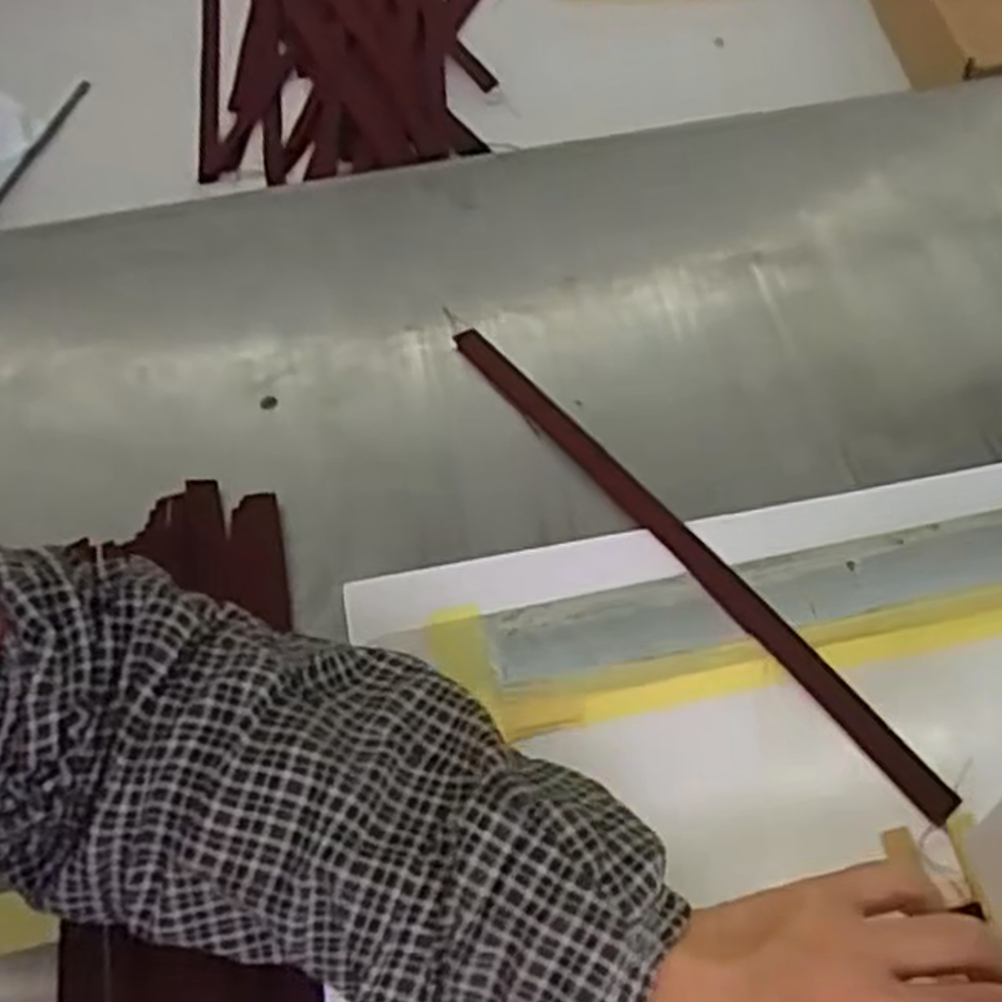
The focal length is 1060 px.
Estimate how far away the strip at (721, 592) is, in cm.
51.9
